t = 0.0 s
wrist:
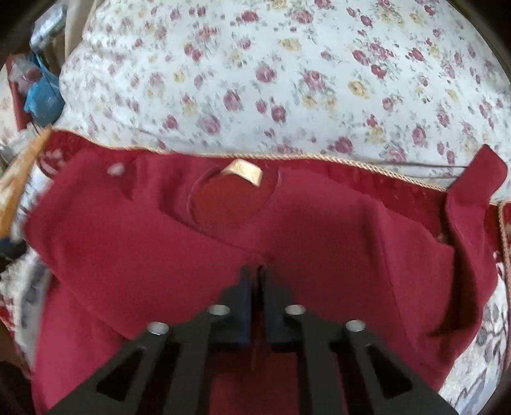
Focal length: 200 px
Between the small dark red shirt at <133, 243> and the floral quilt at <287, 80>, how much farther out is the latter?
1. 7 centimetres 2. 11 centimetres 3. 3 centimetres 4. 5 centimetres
4
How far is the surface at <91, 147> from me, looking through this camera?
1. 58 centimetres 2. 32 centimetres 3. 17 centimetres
2
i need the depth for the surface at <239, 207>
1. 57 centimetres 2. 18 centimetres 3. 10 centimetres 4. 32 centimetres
2
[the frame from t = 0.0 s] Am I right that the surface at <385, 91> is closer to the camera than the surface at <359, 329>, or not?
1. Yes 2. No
2
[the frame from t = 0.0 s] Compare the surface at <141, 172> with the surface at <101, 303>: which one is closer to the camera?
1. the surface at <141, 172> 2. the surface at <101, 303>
2
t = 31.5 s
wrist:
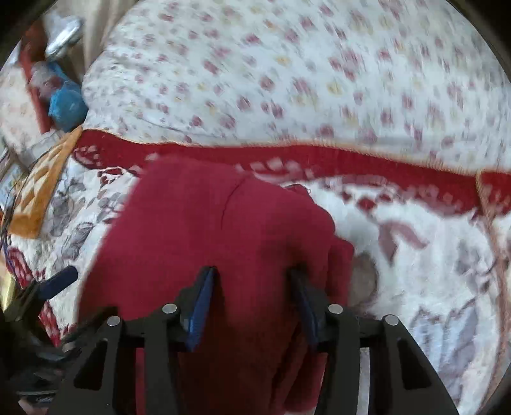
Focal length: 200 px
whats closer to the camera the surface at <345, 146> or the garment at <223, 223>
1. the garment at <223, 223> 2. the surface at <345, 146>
1
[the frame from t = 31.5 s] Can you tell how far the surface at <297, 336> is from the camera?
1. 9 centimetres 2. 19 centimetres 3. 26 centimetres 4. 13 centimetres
1
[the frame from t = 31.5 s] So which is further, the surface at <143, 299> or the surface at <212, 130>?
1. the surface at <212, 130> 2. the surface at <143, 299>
1
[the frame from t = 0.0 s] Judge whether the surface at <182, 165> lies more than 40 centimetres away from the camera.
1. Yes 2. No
2
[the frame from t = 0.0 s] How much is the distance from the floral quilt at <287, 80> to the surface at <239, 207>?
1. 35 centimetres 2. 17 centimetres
2
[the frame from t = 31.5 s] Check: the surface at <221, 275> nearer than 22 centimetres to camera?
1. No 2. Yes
2
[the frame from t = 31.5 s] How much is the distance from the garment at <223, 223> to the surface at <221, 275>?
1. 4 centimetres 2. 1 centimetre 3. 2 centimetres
1
